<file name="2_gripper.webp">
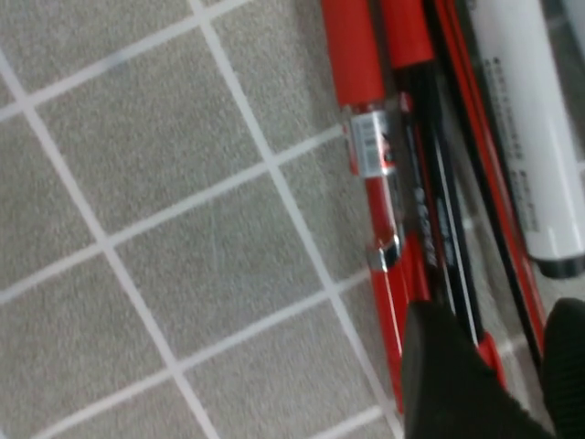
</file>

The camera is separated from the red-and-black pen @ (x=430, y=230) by 144 millimetres.
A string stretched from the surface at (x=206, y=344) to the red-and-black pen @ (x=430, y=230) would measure 68 millimetres.
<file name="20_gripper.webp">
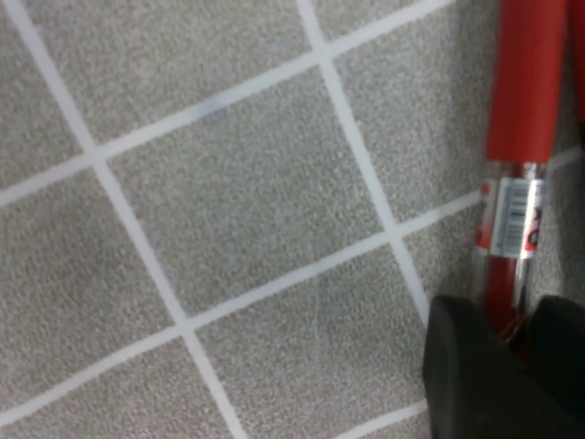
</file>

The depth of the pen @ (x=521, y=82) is 103 millimetres.
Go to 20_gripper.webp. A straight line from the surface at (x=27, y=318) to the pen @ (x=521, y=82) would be 107 millimetres long.
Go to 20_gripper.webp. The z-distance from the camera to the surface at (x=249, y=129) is 110 millimetres.
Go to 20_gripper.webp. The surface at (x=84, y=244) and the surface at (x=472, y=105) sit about 83 millimetres from each other.
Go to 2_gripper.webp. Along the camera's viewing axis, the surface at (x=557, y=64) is 148 millimetres out.
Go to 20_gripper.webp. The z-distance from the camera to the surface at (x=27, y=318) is 113 millimetres.
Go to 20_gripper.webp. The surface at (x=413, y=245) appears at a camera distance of 117 millimetres.
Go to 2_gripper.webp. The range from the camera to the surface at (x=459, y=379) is 77 millimetres.
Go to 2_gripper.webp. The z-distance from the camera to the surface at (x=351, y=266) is 153 millimetres.
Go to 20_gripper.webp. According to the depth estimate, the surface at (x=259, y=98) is 109 millimetres from the camera.
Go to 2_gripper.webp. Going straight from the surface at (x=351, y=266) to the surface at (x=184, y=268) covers 46 millimetres.
